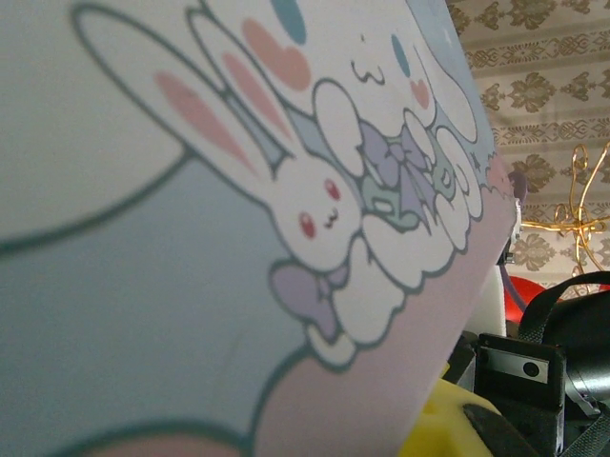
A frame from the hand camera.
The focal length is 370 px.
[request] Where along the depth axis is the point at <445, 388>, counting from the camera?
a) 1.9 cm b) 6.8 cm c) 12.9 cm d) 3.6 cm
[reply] b) 6.8 cm
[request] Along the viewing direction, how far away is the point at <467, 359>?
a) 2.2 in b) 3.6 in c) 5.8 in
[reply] c) 5.8 in
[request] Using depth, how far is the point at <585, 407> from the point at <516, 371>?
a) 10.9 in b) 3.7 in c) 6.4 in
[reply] b) 3.7 in
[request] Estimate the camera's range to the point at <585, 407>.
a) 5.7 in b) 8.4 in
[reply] b) 8.4 in
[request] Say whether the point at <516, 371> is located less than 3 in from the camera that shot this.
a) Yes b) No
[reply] b) No
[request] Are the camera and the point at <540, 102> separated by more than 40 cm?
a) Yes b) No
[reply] a) Yes
